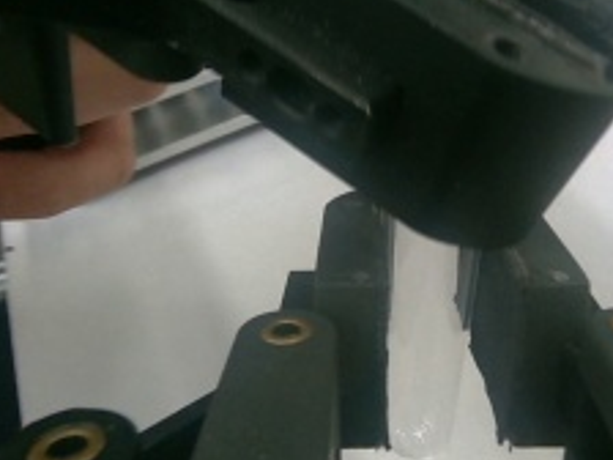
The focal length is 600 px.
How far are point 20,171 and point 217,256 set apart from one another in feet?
0.410

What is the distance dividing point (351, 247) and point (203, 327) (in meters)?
0.154

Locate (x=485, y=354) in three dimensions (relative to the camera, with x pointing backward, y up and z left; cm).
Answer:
(-8.6, -1.9, -2.7)

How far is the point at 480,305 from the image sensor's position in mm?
88

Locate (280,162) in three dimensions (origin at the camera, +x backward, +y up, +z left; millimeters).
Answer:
(-291, 32, 11)

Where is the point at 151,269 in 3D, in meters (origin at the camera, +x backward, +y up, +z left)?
(-0.257, -0.017, 0.063)

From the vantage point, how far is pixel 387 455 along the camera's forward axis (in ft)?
0.586

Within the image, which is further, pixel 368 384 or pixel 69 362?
pixel 69 362

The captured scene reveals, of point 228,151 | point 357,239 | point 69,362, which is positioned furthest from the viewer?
point 228,151

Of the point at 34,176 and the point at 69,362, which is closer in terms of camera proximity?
the point at 34,176

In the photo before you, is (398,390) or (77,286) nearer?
(398,390)

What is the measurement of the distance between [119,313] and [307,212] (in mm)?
87

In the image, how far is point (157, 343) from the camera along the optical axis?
0.229 metres

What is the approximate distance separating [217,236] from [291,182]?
4.3 cm

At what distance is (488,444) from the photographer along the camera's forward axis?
0.569ft

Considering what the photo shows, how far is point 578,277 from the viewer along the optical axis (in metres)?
0.074

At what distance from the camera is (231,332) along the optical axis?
22.5 centimetres

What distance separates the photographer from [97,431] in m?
0.064

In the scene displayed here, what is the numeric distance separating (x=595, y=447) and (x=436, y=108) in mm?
46

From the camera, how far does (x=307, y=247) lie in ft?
0.813

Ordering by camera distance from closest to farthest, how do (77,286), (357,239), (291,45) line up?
(291,45), (357,239), (77,286)

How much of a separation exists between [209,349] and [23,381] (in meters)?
0.070

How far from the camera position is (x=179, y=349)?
8.85 inches
